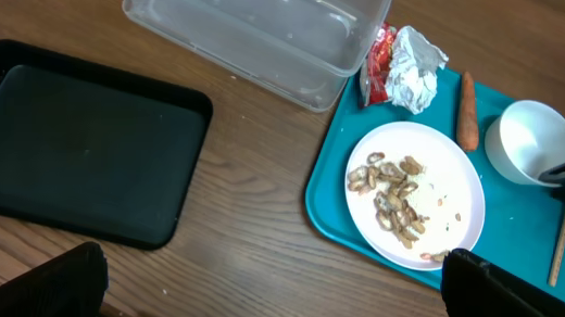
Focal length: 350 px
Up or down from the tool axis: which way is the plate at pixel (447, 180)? down
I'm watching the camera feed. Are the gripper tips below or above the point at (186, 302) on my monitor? above
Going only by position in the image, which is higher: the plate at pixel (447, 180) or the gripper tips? the plate at pixel (447, 180)
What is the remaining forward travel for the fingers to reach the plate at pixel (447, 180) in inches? 12.5
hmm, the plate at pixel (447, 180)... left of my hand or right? right
